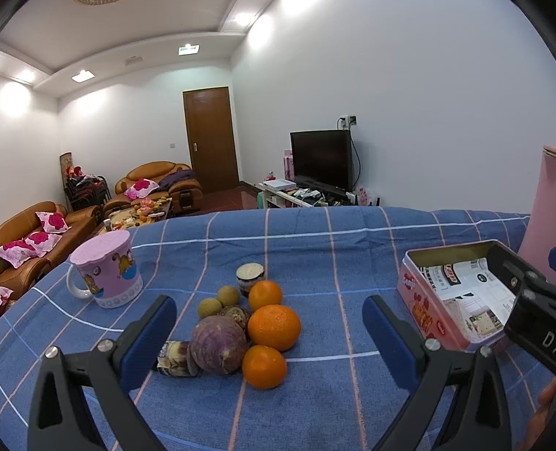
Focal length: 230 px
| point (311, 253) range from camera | 0.30 m |
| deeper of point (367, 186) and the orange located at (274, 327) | Point (367, 186) |
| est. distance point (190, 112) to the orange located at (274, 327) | 4.41 m |
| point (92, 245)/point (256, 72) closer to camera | Point (92, 245) |
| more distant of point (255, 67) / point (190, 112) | Point (190, 112) |
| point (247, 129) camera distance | 3.56 m |
